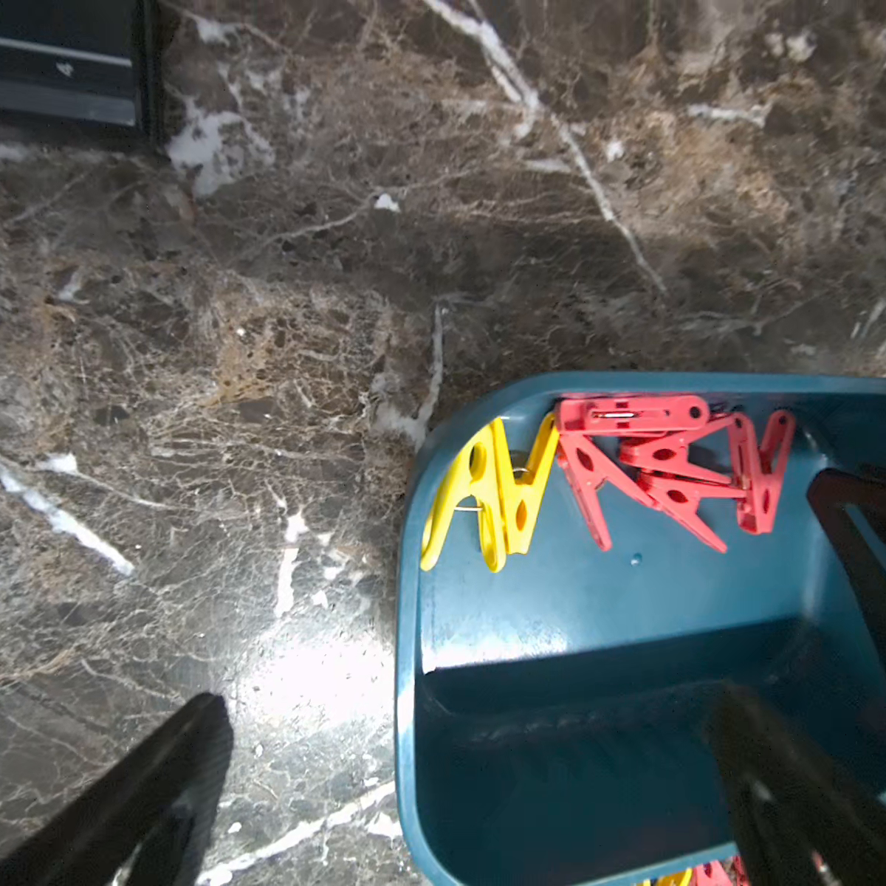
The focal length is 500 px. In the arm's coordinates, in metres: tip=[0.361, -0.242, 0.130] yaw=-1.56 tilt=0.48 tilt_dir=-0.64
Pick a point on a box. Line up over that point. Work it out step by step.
Box: pixel (611, 614)
Spot straight below the gripper: (417, 610)
Gap right in the image ≈ 0.105 m
Gap up in the image ≈ -0.044 m
Image right, in the arm's axes = (cos(yaw), sin(yaw)) = (cos(-1.56), sin(-1.56)) = (0.011, -1.000)
Image up, in the arm's axes = (-sin(yaw), cos(yaw)) = (1.000, 0.011)
Move = gap right · image right + gap up · image up = 0.105 · (0.011, -1.000) + (-0.044) · (1.000, 0.011) = (-0.043, -0.105) m
Goal = tip + move = (0.361, -0.242) + (-0.043, -0.105) = (0.318, -0.347) m
Length of the move = √((-0.043)² + (-0.105)²) = 0.113 m
Lined up already (within 0.02 m)? 0.113 ≥ 0.02, so no
